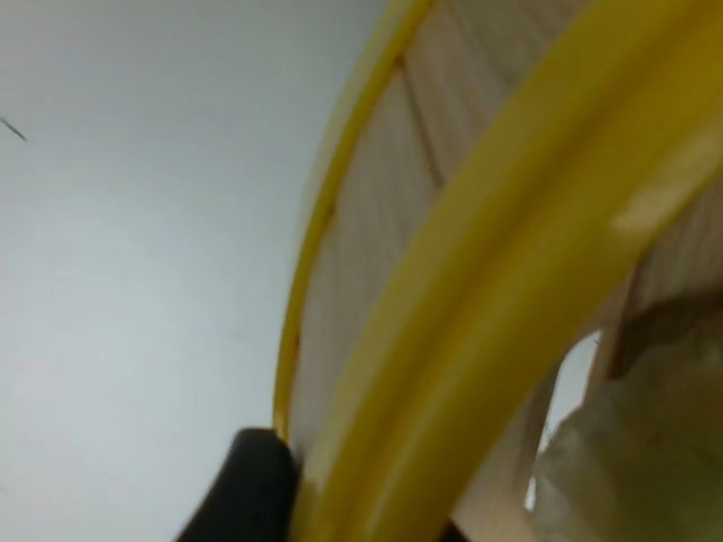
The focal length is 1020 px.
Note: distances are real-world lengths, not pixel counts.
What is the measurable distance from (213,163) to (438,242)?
193 mm

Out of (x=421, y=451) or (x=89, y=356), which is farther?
(x=89, y=356)

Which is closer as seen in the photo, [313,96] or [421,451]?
[421,451]

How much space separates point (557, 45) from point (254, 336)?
0.681 feet

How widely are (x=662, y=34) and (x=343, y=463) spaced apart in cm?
3.7

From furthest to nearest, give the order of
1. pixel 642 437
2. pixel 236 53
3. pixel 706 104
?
pixel 236 53 > pixel 642 437 > pixel 706 104

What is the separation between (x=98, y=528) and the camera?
0.280 metres

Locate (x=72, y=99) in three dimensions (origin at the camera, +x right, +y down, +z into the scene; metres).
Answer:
(-0.071, -0.042, 0.248)

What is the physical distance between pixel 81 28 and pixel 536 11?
189mm

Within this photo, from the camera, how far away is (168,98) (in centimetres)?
25.1

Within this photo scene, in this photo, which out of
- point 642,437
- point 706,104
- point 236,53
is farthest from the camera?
point 236,53

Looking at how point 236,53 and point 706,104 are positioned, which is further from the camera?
point 236,53

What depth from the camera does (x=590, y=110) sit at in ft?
0.209

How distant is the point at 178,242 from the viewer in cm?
26.1

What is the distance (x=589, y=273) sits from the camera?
6.5cm

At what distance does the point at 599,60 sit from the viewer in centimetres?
6.5

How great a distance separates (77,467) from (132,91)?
10.3cm

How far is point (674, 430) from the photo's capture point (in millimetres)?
139

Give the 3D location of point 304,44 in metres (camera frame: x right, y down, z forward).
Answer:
(-0.014, -0.056, 0.252)

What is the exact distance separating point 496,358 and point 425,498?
1.2 centimetres

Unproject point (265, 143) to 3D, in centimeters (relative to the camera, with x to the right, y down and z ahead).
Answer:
(-2.4, -3.2, 25.7)

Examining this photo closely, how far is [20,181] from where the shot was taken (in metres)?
0.251

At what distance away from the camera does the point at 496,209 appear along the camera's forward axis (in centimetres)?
6.7
